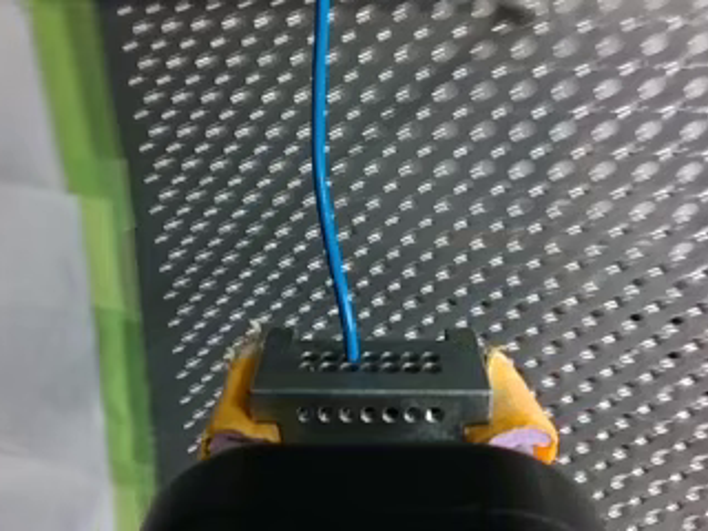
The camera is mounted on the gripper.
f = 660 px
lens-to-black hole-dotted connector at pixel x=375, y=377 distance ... 12.3 cm
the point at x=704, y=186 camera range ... 32.5 cm
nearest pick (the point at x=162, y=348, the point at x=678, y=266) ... the point at x=678, y=266
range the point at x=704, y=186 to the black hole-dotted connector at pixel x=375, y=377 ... 26.8 cm
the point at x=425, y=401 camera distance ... 11.9 cm
